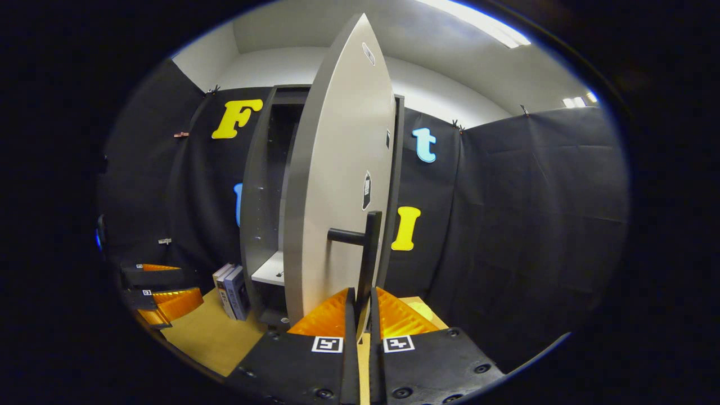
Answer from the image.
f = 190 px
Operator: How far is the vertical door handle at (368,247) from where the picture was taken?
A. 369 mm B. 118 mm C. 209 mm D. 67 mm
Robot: B
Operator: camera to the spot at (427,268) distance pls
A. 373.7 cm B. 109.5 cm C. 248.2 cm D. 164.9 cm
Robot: B
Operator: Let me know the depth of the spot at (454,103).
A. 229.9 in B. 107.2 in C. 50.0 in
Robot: C
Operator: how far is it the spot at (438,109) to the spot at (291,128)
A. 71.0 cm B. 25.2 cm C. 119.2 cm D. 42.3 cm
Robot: C
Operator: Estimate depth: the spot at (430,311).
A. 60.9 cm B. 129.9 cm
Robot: A
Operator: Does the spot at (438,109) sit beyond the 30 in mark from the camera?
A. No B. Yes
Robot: B
